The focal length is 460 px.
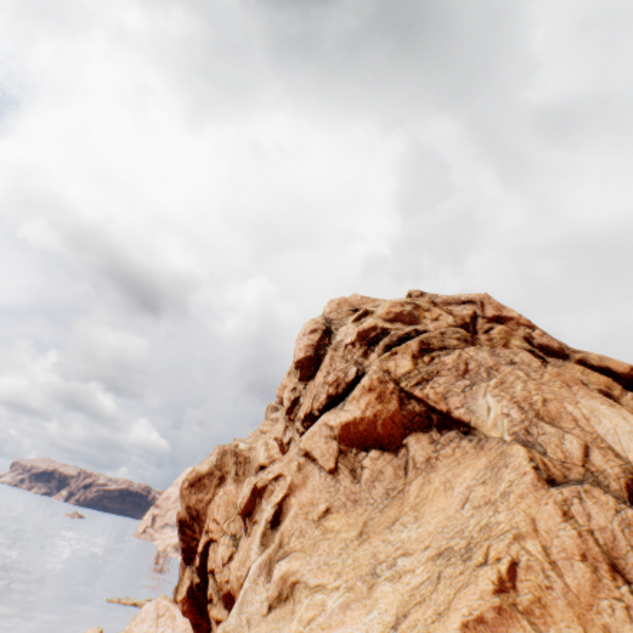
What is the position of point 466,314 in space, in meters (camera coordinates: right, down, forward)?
(10.12, -0.26, 33.49)

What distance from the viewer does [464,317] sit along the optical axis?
109 ft

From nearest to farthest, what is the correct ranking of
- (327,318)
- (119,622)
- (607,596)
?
(607,596) < (327,318) < (119,622)

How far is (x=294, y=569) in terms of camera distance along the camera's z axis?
18.8 meters

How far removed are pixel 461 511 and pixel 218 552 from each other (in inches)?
469

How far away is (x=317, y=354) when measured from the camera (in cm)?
2897

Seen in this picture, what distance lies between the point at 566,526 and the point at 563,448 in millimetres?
4234

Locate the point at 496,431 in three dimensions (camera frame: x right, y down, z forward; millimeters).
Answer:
(8041, 5188, 22926)

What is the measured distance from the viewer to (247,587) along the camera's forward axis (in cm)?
1873

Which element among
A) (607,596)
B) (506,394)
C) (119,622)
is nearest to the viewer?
(607,596)

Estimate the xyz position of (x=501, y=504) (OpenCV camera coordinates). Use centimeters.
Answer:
(678, 698, 1910)

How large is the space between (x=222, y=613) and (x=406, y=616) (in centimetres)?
1078

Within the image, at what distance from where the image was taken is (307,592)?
59.1ft

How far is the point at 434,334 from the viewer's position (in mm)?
28244

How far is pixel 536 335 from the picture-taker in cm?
3318

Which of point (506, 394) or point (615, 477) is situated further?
point (506, 394)

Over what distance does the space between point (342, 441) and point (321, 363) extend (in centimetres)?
621

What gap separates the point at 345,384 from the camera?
86.0ft

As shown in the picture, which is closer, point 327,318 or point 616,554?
point 616,554

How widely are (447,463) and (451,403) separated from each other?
10.1 feet

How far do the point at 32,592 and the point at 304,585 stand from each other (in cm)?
8493

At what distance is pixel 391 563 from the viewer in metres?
18.4

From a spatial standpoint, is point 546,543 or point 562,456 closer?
point 546,543
